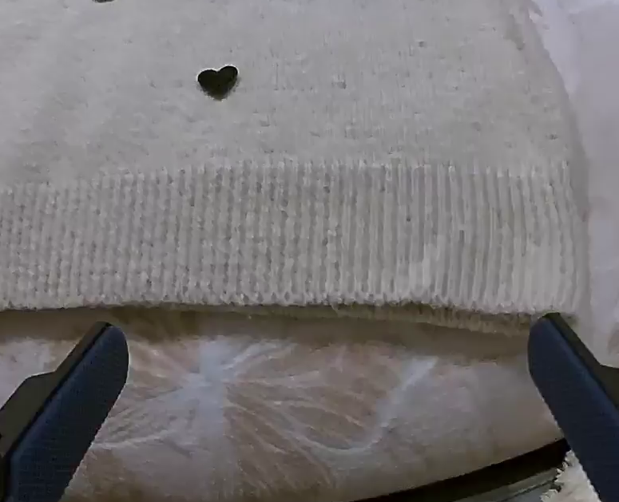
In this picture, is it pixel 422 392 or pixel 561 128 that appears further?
pixel 561 128

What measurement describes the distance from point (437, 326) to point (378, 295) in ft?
0.09

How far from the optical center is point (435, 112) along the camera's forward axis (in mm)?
219

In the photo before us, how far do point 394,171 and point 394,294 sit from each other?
54 mm

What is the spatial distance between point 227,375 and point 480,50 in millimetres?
205

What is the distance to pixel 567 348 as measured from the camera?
9.1cm

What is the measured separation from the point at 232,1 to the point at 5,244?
18.0cm

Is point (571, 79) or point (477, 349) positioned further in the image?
point (571, 79)

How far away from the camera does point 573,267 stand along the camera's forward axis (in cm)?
18.4

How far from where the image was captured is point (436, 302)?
18.2cm

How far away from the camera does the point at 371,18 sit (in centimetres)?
24.8

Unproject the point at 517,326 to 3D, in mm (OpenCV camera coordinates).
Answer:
(81, 31, 180)

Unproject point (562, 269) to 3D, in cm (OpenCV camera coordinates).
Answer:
(10.3, 1.0, 18.3)

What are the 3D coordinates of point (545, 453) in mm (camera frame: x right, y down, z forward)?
(94, 87, 174)

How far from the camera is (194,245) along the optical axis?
194mm

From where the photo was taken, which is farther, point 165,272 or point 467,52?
point 467,52

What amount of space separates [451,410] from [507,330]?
0.04 meters

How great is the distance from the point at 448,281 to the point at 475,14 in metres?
0.17

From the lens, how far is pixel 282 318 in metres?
0.19

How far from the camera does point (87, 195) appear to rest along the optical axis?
0.20m

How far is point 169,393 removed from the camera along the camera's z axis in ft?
0.59
